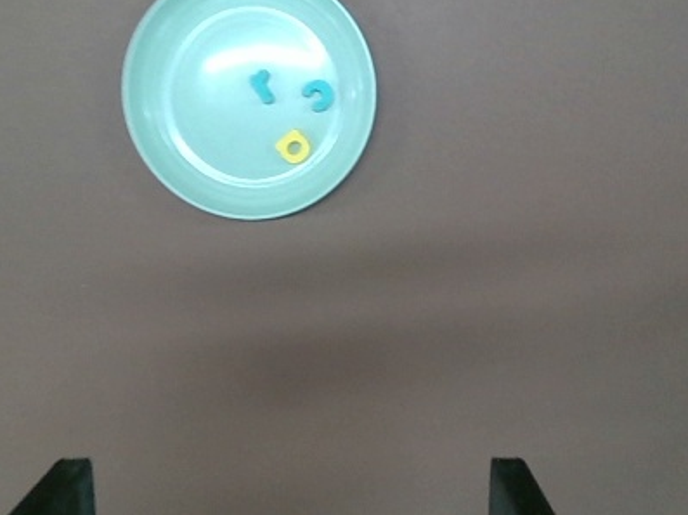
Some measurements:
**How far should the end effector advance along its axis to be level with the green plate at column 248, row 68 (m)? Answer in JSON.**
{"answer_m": 0.388}

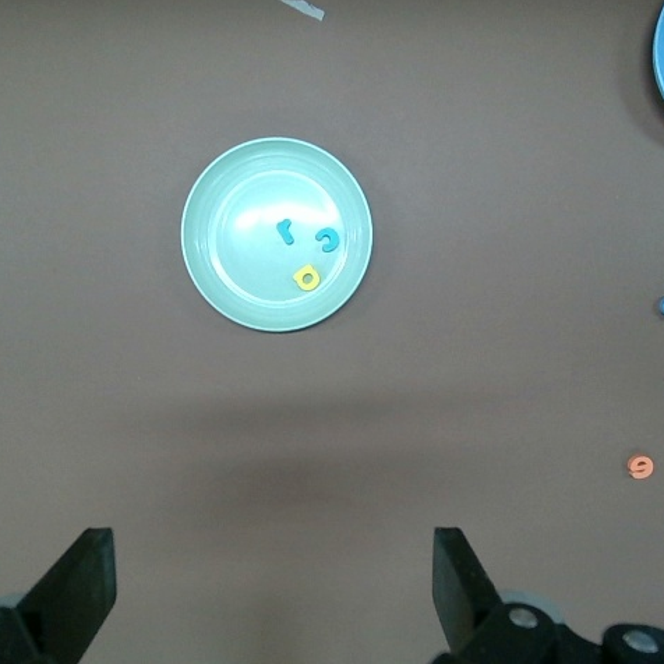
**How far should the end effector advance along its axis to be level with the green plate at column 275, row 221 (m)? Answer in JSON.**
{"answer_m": 0.423}

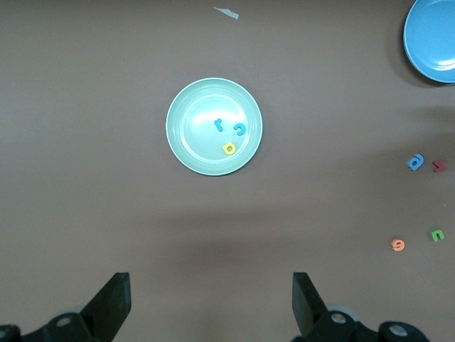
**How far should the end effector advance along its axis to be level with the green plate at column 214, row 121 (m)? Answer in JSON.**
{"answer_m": 0.428}

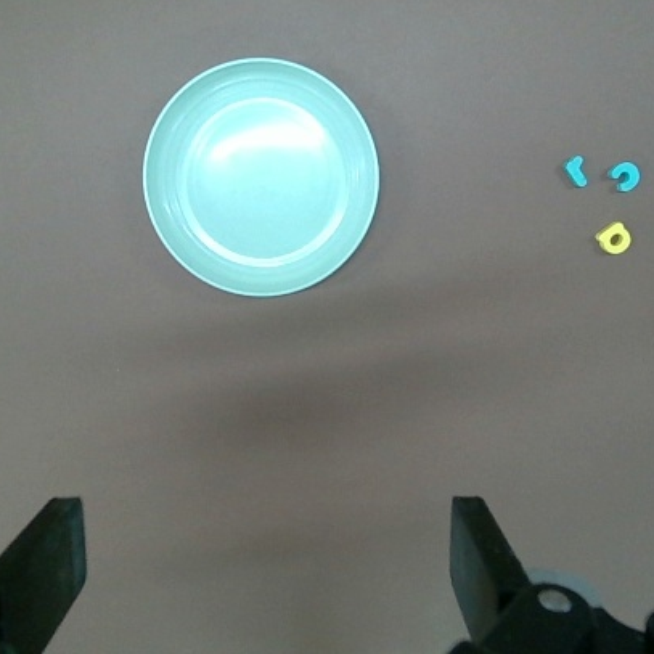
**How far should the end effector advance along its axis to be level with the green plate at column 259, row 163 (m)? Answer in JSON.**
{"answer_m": 0.384}

